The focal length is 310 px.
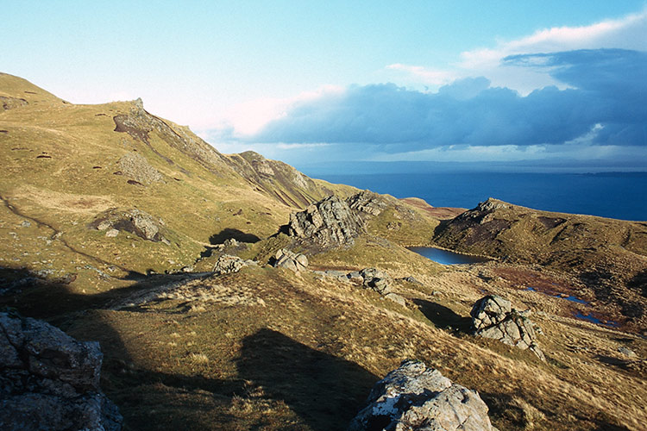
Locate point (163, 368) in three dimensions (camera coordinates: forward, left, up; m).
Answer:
(17.19, 8.93, -8.54)

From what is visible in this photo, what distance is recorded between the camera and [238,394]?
15.7 m

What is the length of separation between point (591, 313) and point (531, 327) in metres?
45.0

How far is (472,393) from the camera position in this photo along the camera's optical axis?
13906 mm

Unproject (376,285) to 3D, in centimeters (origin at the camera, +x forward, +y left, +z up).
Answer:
(4200, -723, -959)

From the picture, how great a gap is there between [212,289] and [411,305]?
24937mm

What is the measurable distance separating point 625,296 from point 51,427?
328ft

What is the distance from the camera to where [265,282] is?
37.6 metres

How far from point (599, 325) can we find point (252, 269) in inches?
2521

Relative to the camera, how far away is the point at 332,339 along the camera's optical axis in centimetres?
2575

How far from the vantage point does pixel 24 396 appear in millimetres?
9109

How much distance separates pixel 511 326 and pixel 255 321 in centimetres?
2749

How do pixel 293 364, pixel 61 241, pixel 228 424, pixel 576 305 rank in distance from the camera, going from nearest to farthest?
pixel 228 424 < pixel 293 364 < pixel 61 241 < pixel 576 305

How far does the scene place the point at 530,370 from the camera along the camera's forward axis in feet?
91.7

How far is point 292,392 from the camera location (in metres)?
16.3

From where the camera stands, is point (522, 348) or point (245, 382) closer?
point (245, 382)

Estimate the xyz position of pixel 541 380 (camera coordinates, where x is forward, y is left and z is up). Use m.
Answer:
(25.89, -18.31, -13.88)

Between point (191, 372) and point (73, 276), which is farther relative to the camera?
point (73, 276)

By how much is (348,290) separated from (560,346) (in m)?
27.6

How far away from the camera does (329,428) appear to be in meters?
12.9

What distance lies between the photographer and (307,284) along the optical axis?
1577 inches

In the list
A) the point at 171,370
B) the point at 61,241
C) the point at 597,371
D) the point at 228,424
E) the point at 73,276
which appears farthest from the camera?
the point at 61,241

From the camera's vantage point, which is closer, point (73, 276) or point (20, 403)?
point (20, 403)
